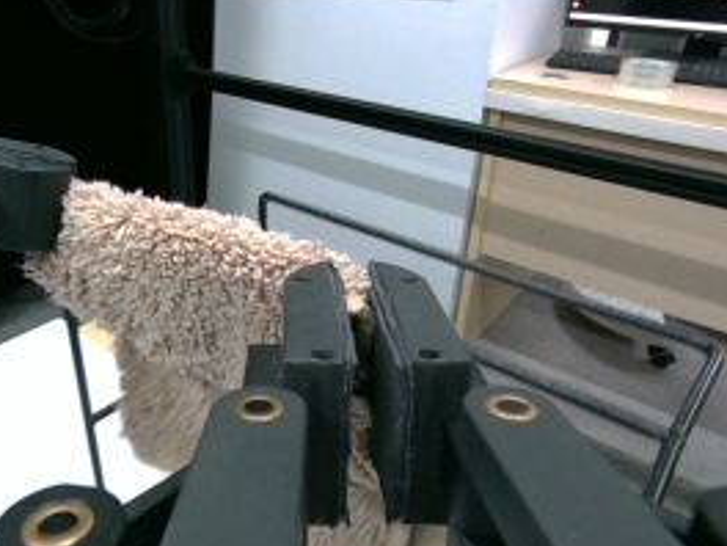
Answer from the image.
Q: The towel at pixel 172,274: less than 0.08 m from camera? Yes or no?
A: no
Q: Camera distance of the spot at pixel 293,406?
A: 0.07 m
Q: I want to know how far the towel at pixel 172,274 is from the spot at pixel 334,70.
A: 1.41 m
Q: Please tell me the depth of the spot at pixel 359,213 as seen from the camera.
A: 1.60 m
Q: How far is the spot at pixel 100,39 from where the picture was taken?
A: 1.38 m
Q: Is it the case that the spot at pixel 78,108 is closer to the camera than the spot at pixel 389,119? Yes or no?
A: no
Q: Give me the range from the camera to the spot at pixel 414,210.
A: 1.50 m
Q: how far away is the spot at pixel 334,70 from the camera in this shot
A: 1.47 m
